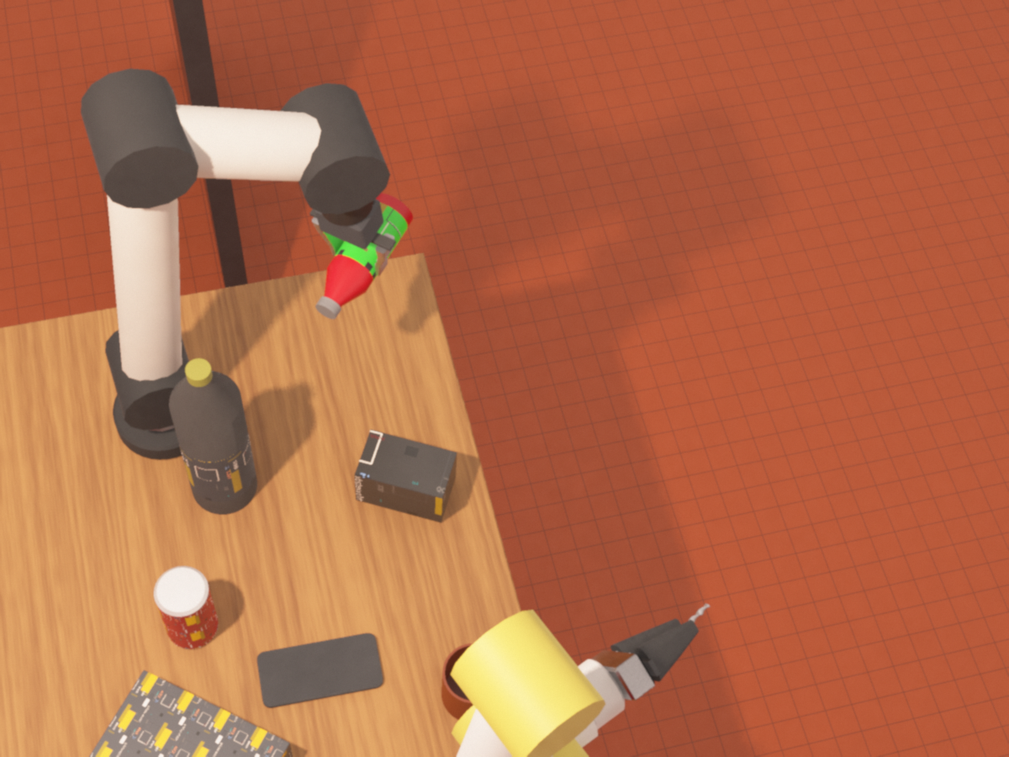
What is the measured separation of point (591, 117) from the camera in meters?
3.611

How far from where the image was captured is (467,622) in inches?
80.83

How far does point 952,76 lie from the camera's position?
3730 mm

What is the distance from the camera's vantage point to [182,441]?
6.405ft

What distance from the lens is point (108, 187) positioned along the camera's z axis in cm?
164.2

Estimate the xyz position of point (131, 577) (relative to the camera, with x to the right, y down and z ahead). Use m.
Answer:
(-0.487, 0.260, 2.060)

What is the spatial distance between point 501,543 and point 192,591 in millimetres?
423

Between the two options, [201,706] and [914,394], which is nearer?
[201,706]

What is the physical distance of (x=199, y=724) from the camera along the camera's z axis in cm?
191.0

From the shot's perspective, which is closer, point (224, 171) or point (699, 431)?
point (224, 171)

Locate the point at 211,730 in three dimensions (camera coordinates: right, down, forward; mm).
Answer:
(-354, 425, 1907)

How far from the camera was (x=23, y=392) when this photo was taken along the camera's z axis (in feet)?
7.178

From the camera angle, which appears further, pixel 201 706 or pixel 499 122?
pixel 499 122

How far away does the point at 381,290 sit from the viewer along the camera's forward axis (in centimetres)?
230.3

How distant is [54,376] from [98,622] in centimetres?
37.7

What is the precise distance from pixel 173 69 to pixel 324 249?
612 mm

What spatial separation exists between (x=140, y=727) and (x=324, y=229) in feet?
2.111
